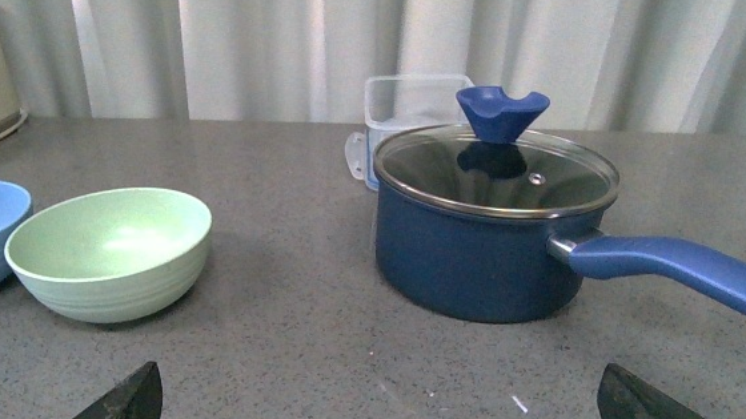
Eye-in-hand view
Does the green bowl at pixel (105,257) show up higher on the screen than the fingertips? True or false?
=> true
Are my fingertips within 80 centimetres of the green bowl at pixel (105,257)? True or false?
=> true
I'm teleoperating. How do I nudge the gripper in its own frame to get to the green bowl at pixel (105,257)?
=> left by 18.5 centimetres, down by 14.1 centimetres, forward by 28.8 centimetres
